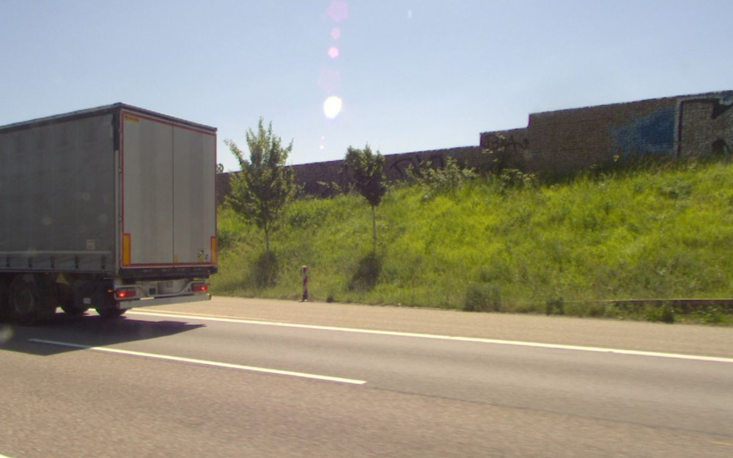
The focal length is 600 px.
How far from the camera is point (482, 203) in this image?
76.9ft

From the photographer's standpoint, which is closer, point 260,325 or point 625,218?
point 260,325

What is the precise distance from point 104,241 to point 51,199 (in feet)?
5.91

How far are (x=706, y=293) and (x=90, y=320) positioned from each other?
47.7ft

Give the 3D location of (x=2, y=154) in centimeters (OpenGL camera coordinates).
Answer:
(-746, 149, -1166)

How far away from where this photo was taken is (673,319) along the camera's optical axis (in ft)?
44.0

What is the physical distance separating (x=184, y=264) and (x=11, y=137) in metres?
4.45

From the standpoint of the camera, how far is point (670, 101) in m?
22.5

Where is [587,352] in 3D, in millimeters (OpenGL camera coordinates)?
(3239, -1769, -9239)

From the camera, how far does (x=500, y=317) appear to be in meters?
14.2

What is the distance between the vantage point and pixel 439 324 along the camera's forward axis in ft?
41.5

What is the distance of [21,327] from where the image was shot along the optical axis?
10951 mm

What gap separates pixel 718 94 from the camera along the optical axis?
22.0 meters

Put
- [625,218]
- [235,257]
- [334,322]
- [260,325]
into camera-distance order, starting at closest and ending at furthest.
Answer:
[260,325] → [334,322] → [625,218] → [235,257]

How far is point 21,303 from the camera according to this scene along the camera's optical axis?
451 inches

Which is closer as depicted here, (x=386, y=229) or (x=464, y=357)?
(x=464, y=357)

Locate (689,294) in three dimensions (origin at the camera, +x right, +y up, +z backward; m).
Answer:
(7.95, -1.59, -15.80)

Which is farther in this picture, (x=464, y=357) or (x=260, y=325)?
(x=260, y=325)

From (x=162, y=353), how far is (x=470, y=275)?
41.4ft

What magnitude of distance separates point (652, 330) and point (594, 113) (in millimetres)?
13406

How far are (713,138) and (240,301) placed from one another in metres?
16.9

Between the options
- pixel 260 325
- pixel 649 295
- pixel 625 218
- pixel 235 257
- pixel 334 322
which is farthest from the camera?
pixel 235 257

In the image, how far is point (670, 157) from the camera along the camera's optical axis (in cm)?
2234
